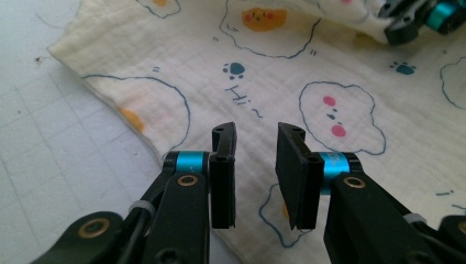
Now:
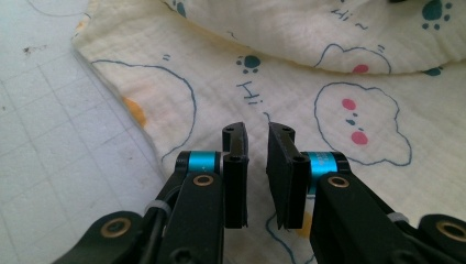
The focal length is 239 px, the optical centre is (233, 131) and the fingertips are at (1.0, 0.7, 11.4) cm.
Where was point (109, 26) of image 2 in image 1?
[94, 35]
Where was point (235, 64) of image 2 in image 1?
[222, 71]
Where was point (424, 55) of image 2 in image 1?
[399, 55]
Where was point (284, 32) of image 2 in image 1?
[266, 39]
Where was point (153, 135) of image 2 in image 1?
[151, 138]
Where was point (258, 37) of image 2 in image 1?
[242, 46]
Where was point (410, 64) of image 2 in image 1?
[386, 63]
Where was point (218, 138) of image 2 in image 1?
[209, 137]
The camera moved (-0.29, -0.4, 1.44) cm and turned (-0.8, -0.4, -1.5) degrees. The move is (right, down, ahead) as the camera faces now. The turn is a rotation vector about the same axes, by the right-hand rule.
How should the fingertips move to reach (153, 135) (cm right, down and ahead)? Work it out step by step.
In image 1: (151, 138)
Lens distortion: small
Corrected for the turn = (151, 138) rotated by (0.8, 0.4, 1.5) degrees = (153, 133)
Disparity in y = 133 - 135 = -2 px, too small to triangulate
Depth by eye ≈ 12.0 cm
Right of the camera = (x - centre x) · depth / focal length = (153 - 233) · 12.0 / 239 = -4.0 cm
Down from the camera = (y - centre y) · depth / focal length = (135 - 131) · 12.0 / 239 = 0.2 cm
From the fingertips = (right, down, depth) - fingertips = (-4.0, 0.2, 12.0) - (1.0, 0.7, 11.4) = (-5.0, -0.5, 0.6) cm
Between the fingers? maybe
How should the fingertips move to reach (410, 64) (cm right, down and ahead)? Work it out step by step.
In image 1: (386, 63)
Lens distortion: small
Corrected for the turn = (386, 63) rotated by (0.8, 0.4, 1.5) degrees = (391, 63)
Disparity in x = 391 - 410 = -19 px
Pixels from centre = 391 - 233 = 158 px
Depth = (focal length · move right - pixels from centre · move ahead) / disparity = (239 · (-0.29) - 158 · 1.44) / (-19) = (-69.31 - 227.52) / (-19) = -296.83 / (-19) = 15.6 cm
Right of the camera ≈ 11.7 cm
Down from the camera ≈ -4.5 cm
From the fingertips = (right, down, depth) - fingertips = (11.7, -4.5, 15.6) - (1.0, 0.7, 11.4) = (10.7, -5.2, 4.2) cm
Between the fingers? no
